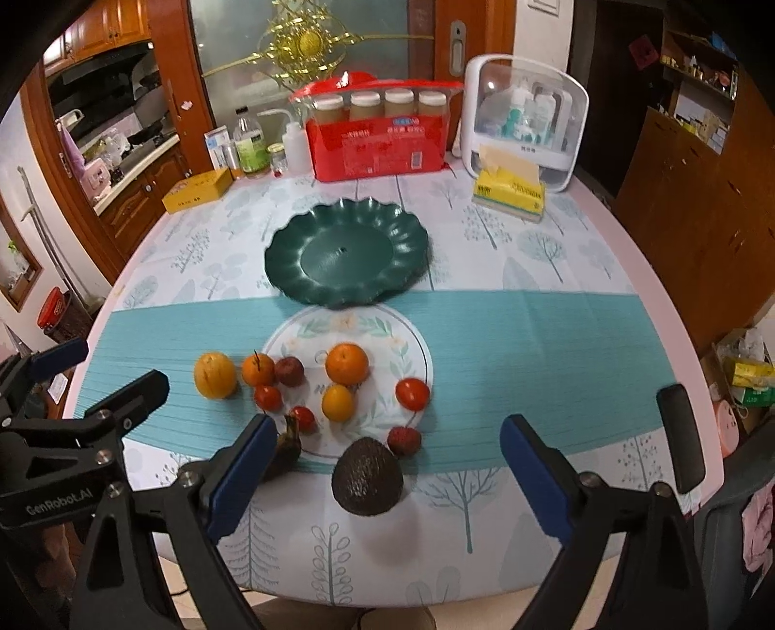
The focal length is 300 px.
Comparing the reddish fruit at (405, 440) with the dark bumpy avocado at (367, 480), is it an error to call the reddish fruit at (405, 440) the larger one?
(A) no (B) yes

B

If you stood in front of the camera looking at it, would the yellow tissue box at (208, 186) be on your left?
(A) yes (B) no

B

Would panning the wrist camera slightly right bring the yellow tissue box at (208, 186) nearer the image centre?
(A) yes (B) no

B

